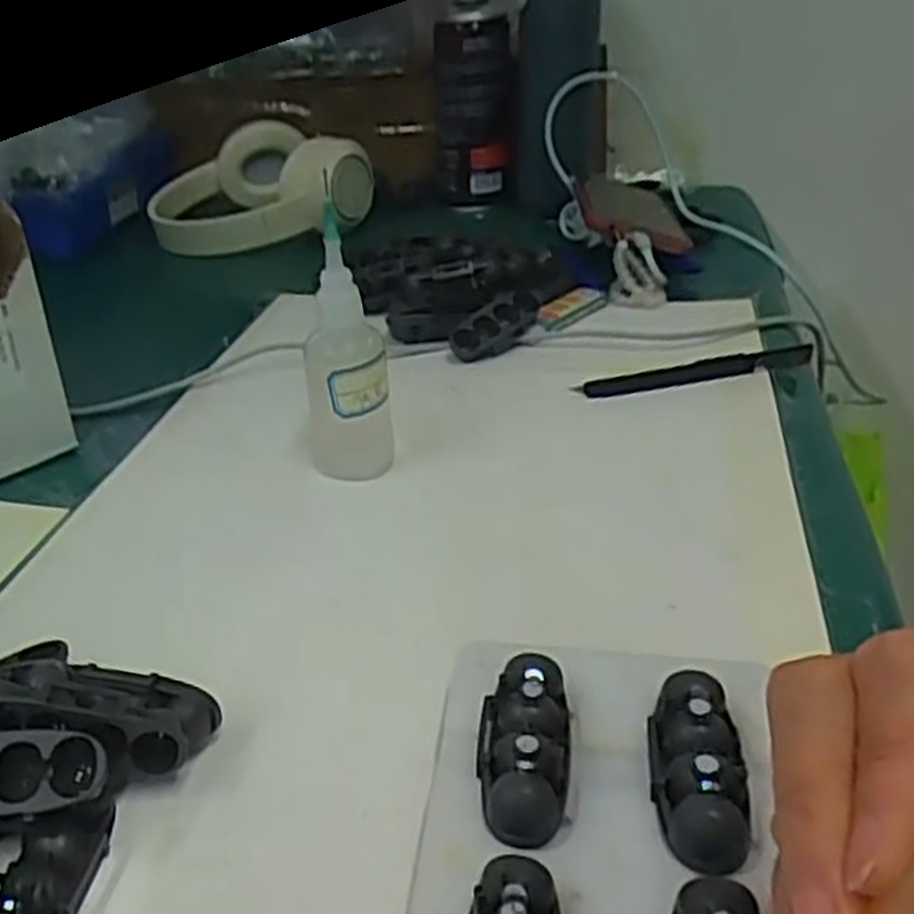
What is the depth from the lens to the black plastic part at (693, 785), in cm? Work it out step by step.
Opposite edges: (692, 669), (705, 874)
Real size across the line of sight ≈ 5.6 cm
Size in pixels = √((705 - 692)² + (874 - 669)²) = 205 px
Focal length ≈ 970 px
Depth = focal length × real size / size in pixels = 970 × 5.6 / 205 = 26.5 cm
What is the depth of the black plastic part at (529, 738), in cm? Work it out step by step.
Opposite edges: (526, 652), (520, 849)
Real size across the line of sight ≈ 5.6 cm
Size in pixels = √((526 - 520)² + (849 - 652)²) = 197 px
Depth = focal length × real size / size in pixels = 970 × 5.6 / 197 = 27.6 cm
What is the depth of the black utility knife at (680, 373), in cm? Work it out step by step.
Opposite edges: (574, 390), (812, 350)
Real size across the line of sight ≈ 12.9 cm
Size in pixels = √((812 - 574)² + (390 - 350)²) = 241 px
Depth = focal length × real size / size in pixels = 970 × 12.9 / 241 = 51.9 cm
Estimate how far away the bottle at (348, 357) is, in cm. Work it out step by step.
Opposite edges: (331, 201), (354, 480)
Real size across the line of sight ≈ 12.7 cm
Size in pixels = √((354 - 331)² + (480 - 201)²) = 280 px
Depth = focal length × real size / size in pixels = 970 × 12.7 / 280 = 44.0 cm
